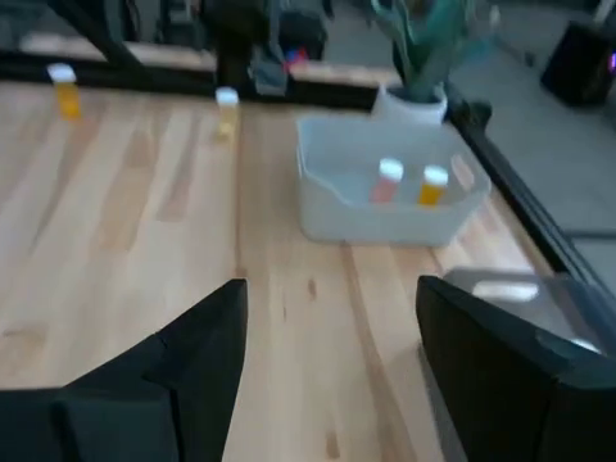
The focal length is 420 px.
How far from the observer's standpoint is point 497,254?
466mm

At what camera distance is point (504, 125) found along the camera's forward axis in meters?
2.628

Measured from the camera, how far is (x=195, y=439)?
2.65 inches

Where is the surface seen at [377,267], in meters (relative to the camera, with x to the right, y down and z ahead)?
(0.070, 0.037, 0.425)

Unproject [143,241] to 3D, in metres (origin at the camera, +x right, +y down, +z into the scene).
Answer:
(-0.160, 0.010, 0.404)

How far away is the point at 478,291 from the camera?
336mm

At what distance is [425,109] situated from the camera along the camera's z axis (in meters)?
0.556

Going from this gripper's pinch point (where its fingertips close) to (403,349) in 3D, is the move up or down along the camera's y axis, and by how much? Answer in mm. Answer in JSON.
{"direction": "down", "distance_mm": 83}

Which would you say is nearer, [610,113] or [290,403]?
[290,403]

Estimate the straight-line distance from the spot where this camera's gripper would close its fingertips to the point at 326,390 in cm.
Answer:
23.5

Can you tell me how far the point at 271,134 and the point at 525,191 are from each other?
347 mm

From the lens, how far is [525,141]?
98.54 inches

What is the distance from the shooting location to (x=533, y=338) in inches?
2.83

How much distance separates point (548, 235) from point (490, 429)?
473mm

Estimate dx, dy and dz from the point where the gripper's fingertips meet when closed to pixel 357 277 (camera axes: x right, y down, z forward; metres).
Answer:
(0.039, 0.028, 0.301)

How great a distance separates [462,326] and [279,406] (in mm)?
254

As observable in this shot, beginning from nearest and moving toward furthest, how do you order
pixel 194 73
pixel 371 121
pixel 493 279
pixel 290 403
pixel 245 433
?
pixel 245 433
pixel 290 403
pixel 493 279
pixel 371 121
pixel 194 73

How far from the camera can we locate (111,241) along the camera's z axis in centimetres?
39.8

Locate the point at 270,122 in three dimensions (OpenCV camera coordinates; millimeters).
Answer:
(-56, -159, 611)

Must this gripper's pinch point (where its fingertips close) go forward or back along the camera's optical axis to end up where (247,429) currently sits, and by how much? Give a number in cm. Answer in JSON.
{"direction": "forward", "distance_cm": 18.1}

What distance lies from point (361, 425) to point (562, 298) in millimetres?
193

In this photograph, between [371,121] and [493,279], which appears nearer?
[493,279]

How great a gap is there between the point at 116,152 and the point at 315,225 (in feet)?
0.883

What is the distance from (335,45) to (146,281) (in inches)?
118.54

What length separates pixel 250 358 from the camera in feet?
1.085

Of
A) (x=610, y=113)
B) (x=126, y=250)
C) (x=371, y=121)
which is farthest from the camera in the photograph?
(x=610, y=113)

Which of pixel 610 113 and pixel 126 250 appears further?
pixel 610 113
